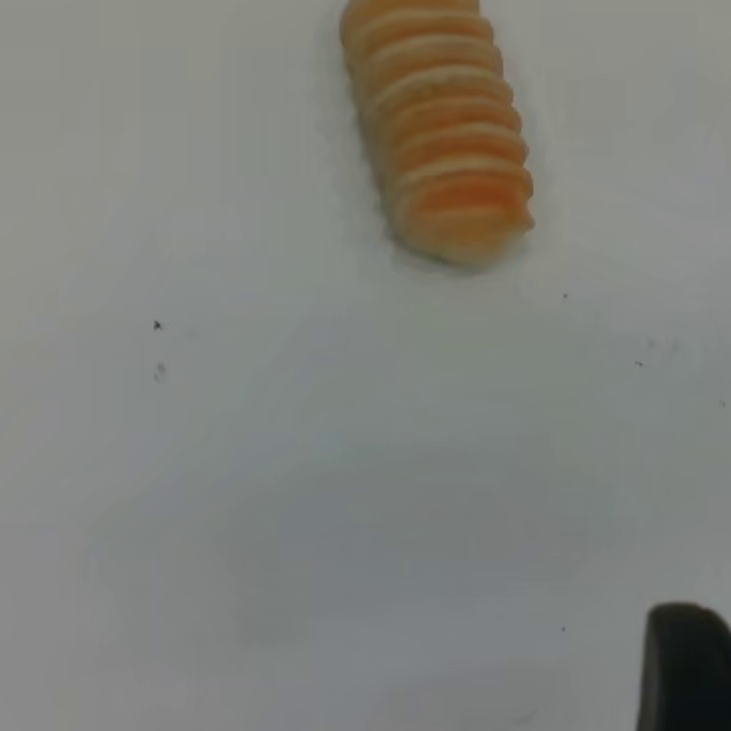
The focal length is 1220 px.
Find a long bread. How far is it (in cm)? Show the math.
Position in the image: (438, 116)
Opposite edges: (362, 135), (512, 93)
Size in the image = sqrt((512 - 362)**2 + (135 - 93)**2) = 156 px
True size ~ 6.1 cm
Distance = focal length * true size / size in the image = 1220 * 6.1 / 156 = 47.7 cm
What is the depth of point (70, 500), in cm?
43.8
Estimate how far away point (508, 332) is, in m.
0.470
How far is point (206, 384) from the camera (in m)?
0.461
